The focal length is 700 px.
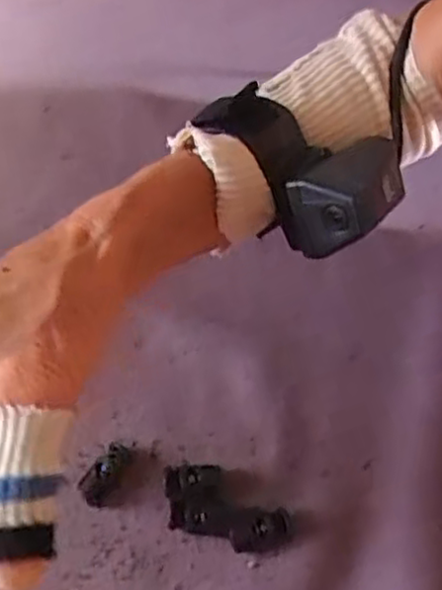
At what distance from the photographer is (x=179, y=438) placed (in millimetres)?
356

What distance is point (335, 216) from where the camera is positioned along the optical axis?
26.9 centimetres

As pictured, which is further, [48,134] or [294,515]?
[48,134]

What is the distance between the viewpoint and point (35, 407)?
213 mm

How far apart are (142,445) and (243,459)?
0.05 m

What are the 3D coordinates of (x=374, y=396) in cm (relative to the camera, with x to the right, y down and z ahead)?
(7.8, 5.0, 37.7)

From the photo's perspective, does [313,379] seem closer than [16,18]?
Yes

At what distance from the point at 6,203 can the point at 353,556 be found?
25.8 cm

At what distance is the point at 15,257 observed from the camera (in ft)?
0.78

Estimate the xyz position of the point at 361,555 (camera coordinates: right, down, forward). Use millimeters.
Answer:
(62, 113, 339)

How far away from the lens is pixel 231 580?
1.087ft

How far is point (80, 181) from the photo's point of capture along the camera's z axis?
418 mm

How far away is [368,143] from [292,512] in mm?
173

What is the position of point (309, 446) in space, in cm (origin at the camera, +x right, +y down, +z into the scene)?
(4.3, 7.2, 36.4)

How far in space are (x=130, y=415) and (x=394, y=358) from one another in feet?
0.47

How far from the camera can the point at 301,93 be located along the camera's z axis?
31.9 centimetres

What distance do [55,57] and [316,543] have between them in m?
0.33

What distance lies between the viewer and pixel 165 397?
363 millimetres

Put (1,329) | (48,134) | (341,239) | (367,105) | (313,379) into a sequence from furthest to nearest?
1. (48,134)
2. (313,379)
3. (367,105)
4. (341,239)
5. (1,329)

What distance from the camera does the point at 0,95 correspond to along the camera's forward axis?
0.44 meters

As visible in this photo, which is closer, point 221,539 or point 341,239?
point 341,239

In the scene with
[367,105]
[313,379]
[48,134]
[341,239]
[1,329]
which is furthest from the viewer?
[48,134]
